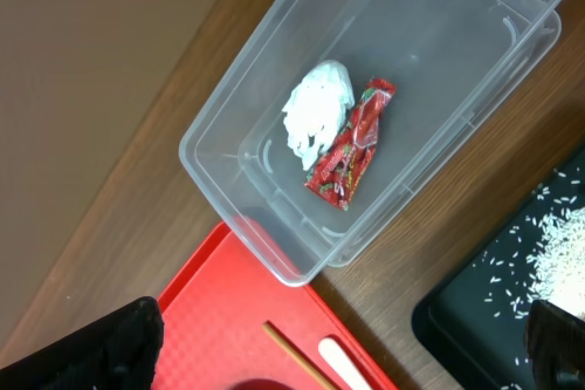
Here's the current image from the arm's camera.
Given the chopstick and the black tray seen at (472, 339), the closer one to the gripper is the black tray.
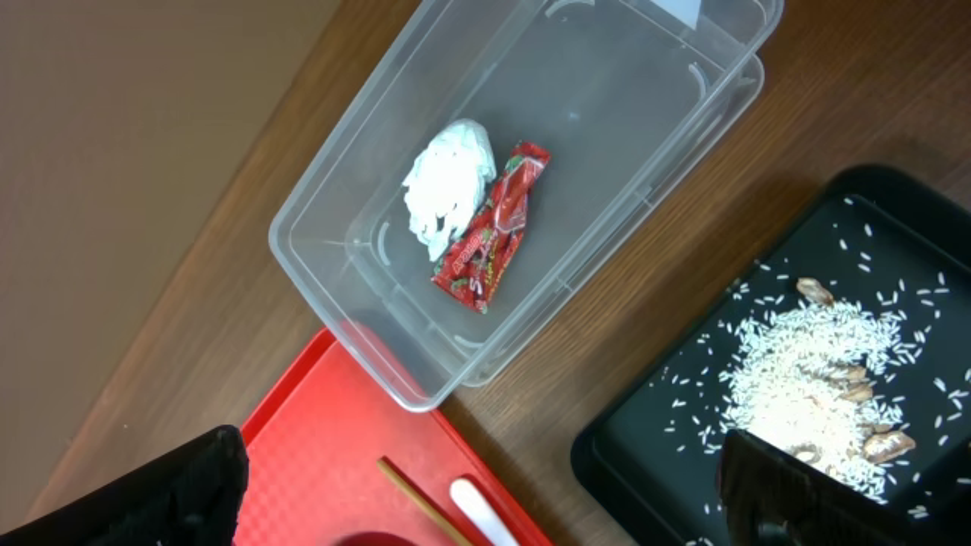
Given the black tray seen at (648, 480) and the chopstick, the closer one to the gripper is the black tray.
